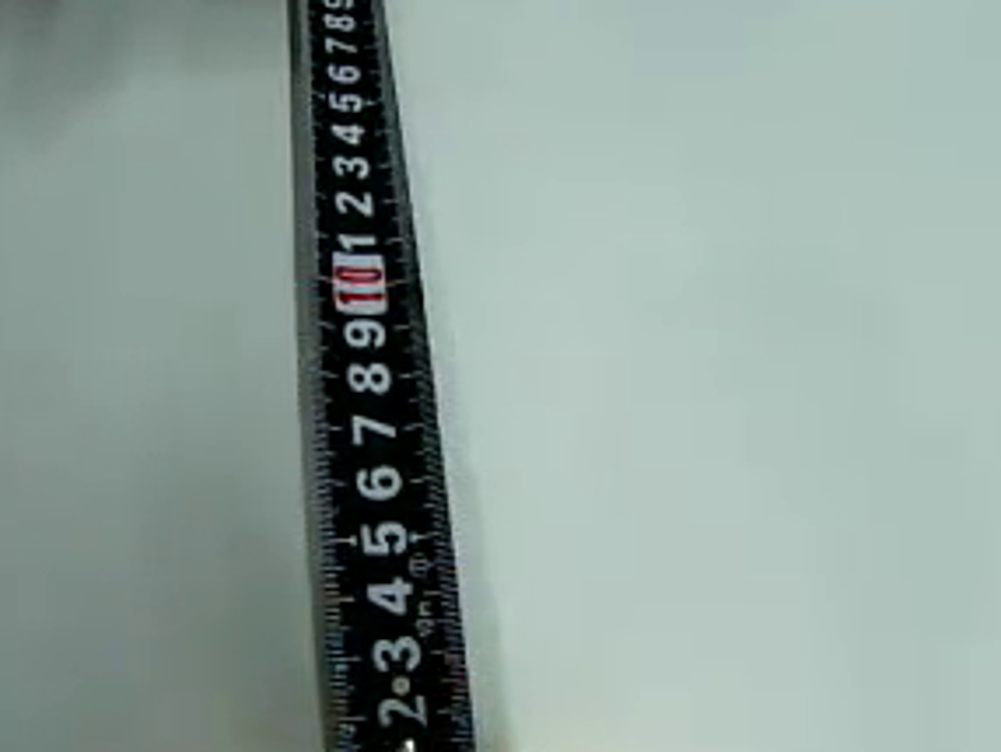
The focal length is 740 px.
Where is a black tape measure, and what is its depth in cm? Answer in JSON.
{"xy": [397, 687], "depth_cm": 10.9}
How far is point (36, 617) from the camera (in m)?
0.138
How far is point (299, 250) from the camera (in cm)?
15.7
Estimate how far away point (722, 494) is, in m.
0.137
